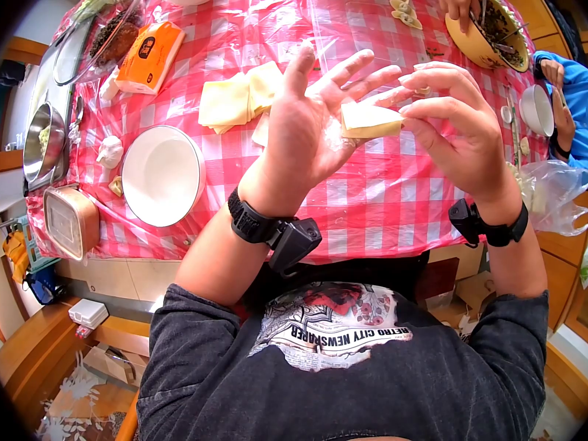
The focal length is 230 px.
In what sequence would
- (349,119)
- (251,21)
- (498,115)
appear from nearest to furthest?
(349,119), (251,21), (498,115)

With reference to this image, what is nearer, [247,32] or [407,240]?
[247,32]

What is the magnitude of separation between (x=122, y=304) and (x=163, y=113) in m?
1.61

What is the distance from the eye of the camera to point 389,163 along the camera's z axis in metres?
0.31

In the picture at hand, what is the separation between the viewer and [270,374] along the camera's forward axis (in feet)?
0.63

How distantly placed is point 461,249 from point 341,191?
1.28 metres

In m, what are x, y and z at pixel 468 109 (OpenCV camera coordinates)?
(0.134, -0.087, 0.120)

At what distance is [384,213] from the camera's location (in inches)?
12.93

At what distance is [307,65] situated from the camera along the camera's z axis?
15.2 centimetres

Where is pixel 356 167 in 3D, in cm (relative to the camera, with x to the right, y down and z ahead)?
(9.0, -7.6, 31.1)

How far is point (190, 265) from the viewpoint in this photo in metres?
0.27

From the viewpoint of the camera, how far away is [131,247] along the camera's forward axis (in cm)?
33.2

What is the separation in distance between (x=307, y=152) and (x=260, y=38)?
0.23m

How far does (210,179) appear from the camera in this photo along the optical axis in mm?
309

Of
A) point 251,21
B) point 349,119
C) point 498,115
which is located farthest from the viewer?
point 498,115

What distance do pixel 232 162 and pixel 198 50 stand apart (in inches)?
7.96

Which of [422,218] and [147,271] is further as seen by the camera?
[147,271]

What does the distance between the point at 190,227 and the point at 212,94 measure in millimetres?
201

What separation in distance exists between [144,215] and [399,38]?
47.7 centimetres

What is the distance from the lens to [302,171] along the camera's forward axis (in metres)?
0.20

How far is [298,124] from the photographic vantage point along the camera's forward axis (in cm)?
17.3

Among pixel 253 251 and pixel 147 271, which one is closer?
pixel 253 251

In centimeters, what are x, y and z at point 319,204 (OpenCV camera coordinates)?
(3.6, -2.3, 32.3)
